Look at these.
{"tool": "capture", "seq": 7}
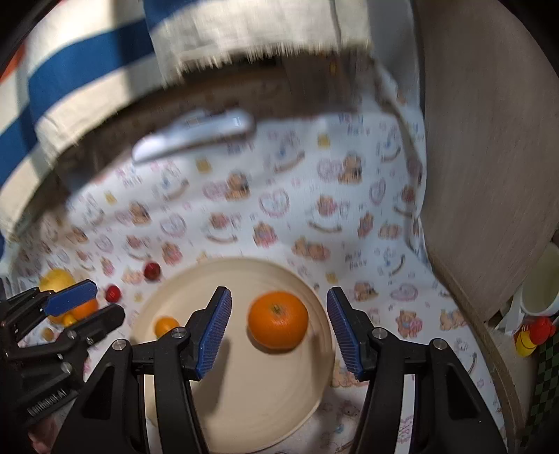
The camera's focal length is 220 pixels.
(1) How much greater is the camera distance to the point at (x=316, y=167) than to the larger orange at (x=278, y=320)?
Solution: From the viewpoint, the point at (x=316, y=167) is farther than the larger orange at (x=278, y=320) by approximately 3.1 inches.
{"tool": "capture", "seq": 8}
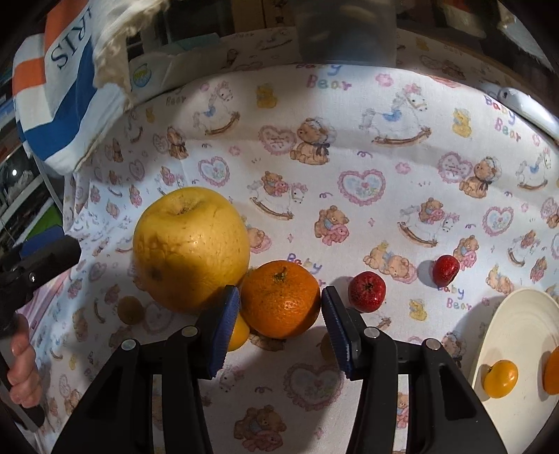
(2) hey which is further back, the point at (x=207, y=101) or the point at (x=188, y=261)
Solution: Of the pair the point at (x=207, y=101) and the point at (x=188, y=261), the one farther out is the point at (x=207, y=101).
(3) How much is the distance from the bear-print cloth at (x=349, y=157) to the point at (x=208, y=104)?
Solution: The direct distance between the bear-print cloth at (x=349, y=157) and the point at (x=208, y=104) works out to 4.5 inches.
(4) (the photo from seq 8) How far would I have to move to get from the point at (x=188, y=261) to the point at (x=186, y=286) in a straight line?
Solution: The vector from the point at (x=188, y=261) to the point at (x=186, y=286) has a length of 0.6 inches.
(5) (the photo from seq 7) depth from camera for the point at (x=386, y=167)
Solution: The depth at the point at (x=386, y=167) is 9.1 inches.
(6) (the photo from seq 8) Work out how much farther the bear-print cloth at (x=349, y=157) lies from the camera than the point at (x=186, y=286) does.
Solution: The depth of the bear-print cloth at (x=349, y=157) exceeds that of the point at (x=186, y=286) by 1.0 inches.
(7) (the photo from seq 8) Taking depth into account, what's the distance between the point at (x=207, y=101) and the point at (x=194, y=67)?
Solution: The distance separating the point at (x=207, y=101) and the point at (x=194, y=67) is roughly 2.9 inches.
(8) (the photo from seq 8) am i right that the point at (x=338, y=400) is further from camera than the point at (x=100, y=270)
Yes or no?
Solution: no
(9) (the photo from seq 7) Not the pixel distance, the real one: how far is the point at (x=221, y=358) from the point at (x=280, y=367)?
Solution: In the real scene, the point at (x=221, y=358) and the point at (x=280, y=367) are separated by 2.1 inches, point to point.
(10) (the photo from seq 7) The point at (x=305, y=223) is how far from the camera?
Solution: By my estimate, the point at (x=305, y=223) is 9.9 inches from the camera.
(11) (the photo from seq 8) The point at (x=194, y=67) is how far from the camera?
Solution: Looking through the camera, the point at (x=194, y=67) is about 6.1 inches away.
